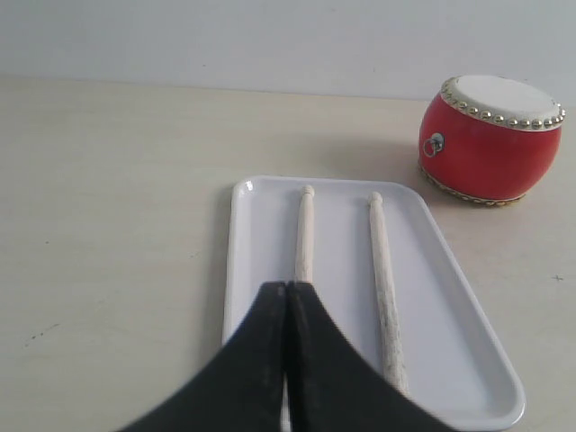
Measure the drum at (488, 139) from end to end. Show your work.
Actual span ≈ 14.2 cm
Edge pixels: (473, 202), (504, 78)
Span in the image = sqrt((504 - 473)^2 + (202 - 78)^2) = 128 px
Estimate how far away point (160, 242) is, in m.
0.382
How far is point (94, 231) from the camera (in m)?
0.385
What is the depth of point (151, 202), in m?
0.426
